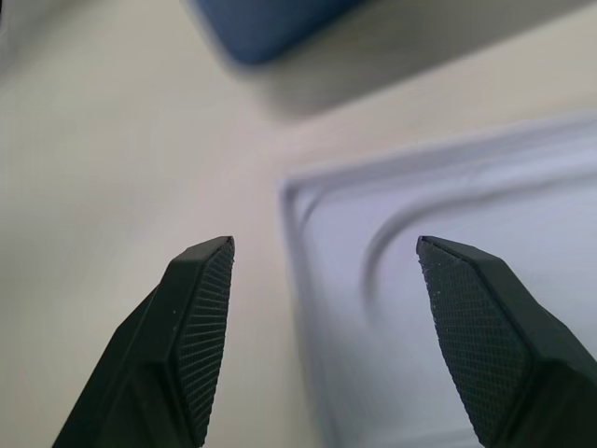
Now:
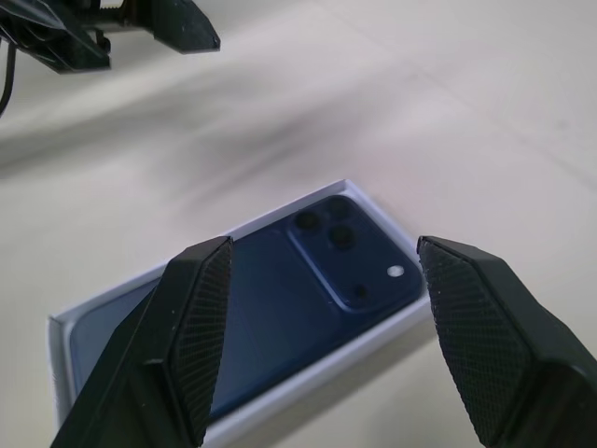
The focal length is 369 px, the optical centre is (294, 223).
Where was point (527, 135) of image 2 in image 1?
out of view
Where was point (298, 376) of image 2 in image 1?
hidden
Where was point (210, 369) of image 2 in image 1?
on the gripper
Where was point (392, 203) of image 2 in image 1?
out of view
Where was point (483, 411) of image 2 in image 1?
on the gripper
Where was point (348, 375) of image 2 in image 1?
hidden
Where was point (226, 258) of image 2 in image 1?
on the gripper
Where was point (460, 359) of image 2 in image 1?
on the gripper
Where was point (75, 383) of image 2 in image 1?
hidden
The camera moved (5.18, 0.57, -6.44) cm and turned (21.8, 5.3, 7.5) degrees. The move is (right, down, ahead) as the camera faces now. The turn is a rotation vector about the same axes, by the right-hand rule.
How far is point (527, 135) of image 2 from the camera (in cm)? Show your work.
Same point in image 1: out of view, so can't triangulate
Depth ~ 25.6 cm
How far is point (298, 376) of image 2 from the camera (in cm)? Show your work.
Same point in image 1: hidden, so can't triangulate
Depth ~ 16.6 cm
